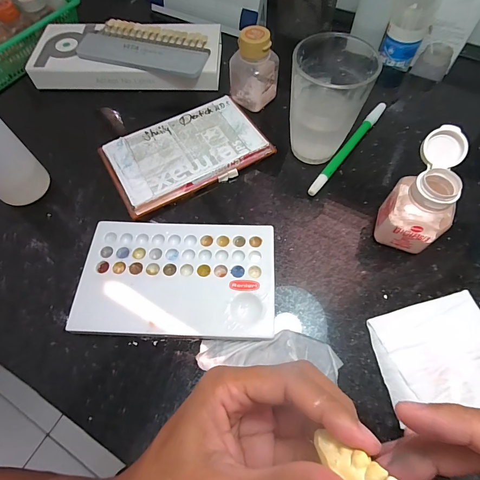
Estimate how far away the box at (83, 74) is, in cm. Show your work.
Edges: (29, 57), (221, 57)
True span across the view ≈ 22.5 cm
Span in pixels = 221 − 29 = 192 px
Focal length ≈ 300 px
Distance = focal length × true span ÷ span in pixels = 300 × 22.5 ÷ 192 = 35.2 cm
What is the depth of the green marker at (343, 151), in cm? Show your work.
Edges: (385, 102), (309, 194)
True span across the view ≈ 12.1 cm
Span in pixels = √((385 − 309)² + (194 − 102)²) = 119 px
Distance = focal length × true span ÷ span in pixels = 300 × 12.1 ÷ 119 = 30.5 cm
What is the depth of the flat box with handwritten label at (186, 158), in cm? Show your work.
Edges: (115, 186), (253, 124)
True span across the view ≈ 15.3 cm
Span in pixels = √((253 − 115)² + (186 − 124)²) = 151 px
Distance = focal length × true span ÷ span in pixels = 300 × 15.3 ÷ 151 = 30.4 cm
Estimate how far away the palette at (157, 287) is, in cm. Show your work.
Edges: (79, 278), (275, 284)
True span across the view ≈ 15.7 cm
Span in pixels = √((275 − 79)² + (284 − 278)²) = 196 px
Distance = focal length × true span ÷ span in pixels = 300 × 15.7 ÷ 196 = 24.0 cm
